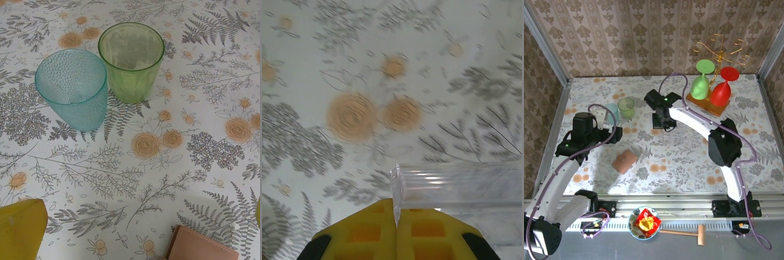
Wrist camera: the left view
Relative to my fingertips, how far to the side is the card holder located at (x=202, y=246)?
1) right: 61 millimetres
2) left: 61 millimetres
Answer: 1) right: 61 millimetres
If you want to line up with the teal cup located at (x=72, y=89), is it a left or a right move?
1) right
2) left
Answer: 2) left
Please say if the green cup located at (x=131, y=59) is on the left or right of the tool.
1) left
2) right
Answer: 1) left
How much more must the gripper move forward for its fingers to be level with the teal cup located at (x=72, y=89)?
1) 396 millimetres
2) 709 millimetres
3) 123 millimetres
4) 221 millimetres
Answer: 4) 221 millimetres
Tell me whether the hand should shift up or down, as the wrist camera sees it, to point at the green cup located at (x=131, y=59).
1) down
2) up
Answer: 2) up
